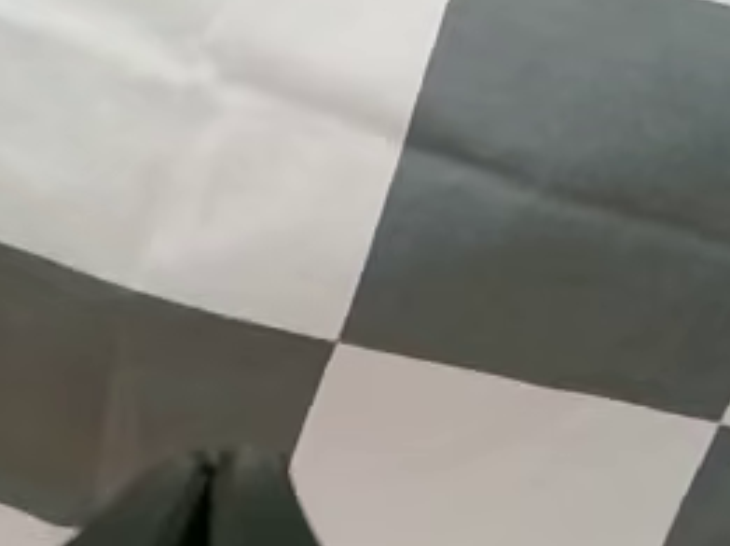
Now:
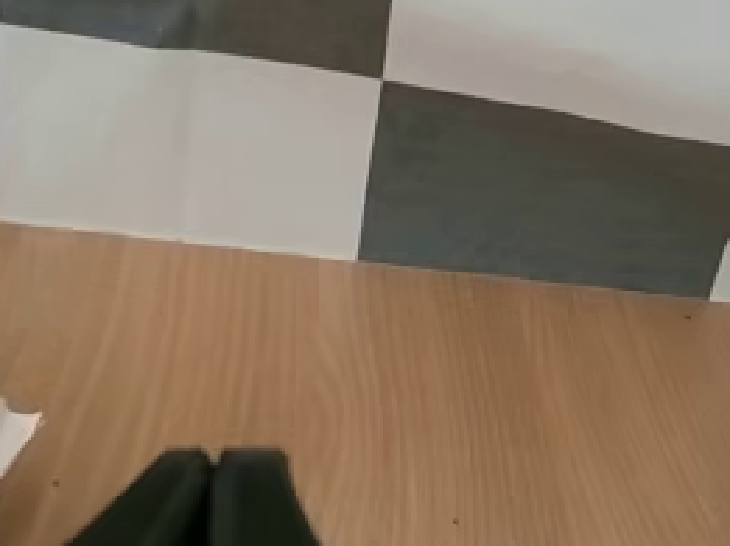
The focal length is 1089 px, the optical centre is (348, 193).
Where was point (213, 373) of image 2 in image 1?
out of view
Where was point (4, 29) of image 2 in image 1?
out of view
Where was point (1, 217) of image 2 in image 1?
out of view
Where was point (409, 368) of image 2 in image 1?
out of view
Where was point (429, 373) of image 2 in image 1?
out of view
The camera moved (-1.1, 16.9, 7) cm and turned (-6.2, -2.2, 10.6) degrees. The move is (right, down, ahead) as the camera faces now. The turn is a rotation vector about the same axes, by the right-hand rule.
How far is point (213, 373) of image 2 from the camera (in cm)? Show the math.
Same point in image 1: out of view, so can't triangulate
Depth ≈ 38.2 cm
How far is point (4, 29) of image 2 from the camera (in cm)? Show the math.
Same point in image 1: out of view, so can't triangulate
Depth ≈ 42.4 cm
